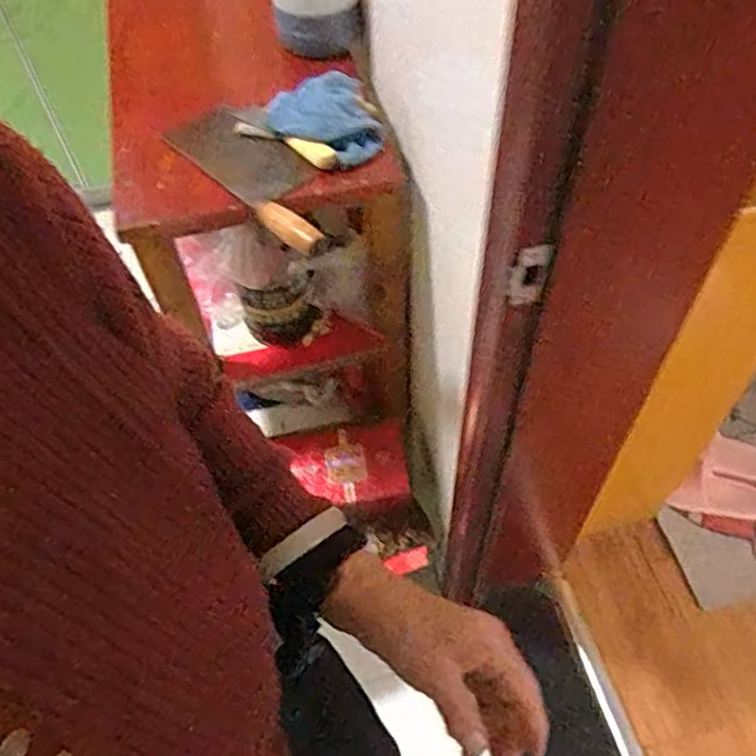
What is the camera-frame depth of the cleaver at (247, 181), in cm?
83.3
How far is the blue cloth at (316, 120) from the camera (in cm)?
85.0
